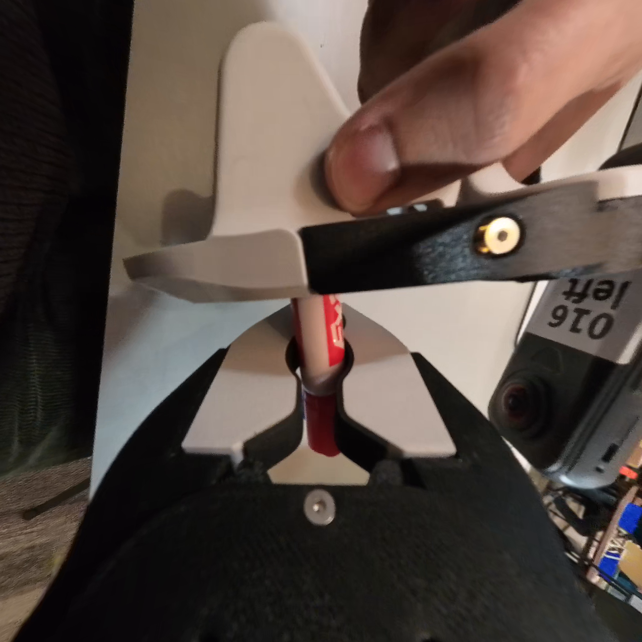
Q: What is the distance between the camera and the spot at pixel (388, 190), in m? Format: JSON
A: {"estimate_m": 0.061}
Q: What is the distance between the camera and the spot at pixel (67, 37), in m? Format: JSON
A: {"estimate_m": 0.124}
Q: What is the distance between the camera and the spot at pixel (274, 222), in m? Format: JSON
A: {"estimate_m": 0.064}
